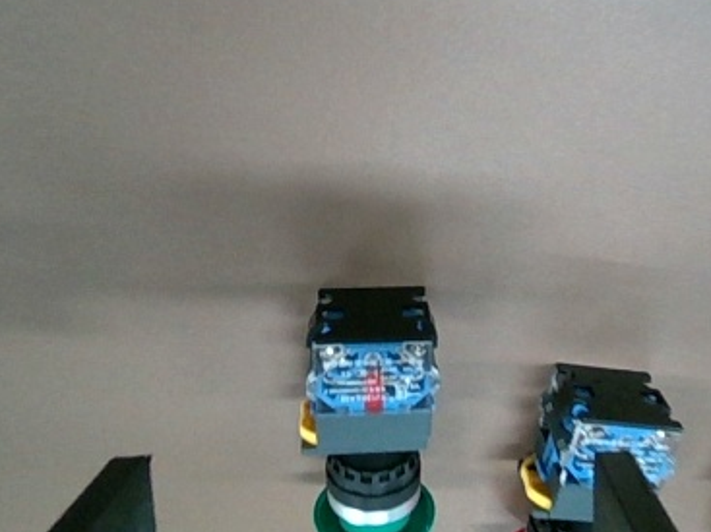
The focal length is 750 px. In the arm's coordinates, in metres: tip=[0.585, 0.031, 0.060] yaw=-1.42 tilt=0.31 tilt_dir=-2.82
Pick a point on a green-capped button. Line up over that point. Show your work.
Green-capped button: pixel (372, 442)
Where the gripper would land: (372, 355)
Error right in the picture: about 0.000 m
Error up in the picture: about -0.028 m
Picture right, in the arm's axes = (cos(yaw), sin(yaw)) = (cos(-1.42), sin(-1.42)) = (0.150, -0.989)
Picture up, in the arm's axes = (-sin(yaw), cos(yaw)) = (0.989, 0.150)
Move = error right * picture right + error up * picture up = 0.000 * (0.150, -0.989) + (-0.028) * (0.989, 0.150) = (-0.028, -0.004) m
Target = tip + move = (0.585, 0.031) + (-0.028, -0.004) = (0.557, 0.027) m
Distance to move = sqrt((-0.028)^2 + (-0.004)^2) = 0.028 m
Lined up already (within 0.02 m)? 0.028 >= 0.02, so no
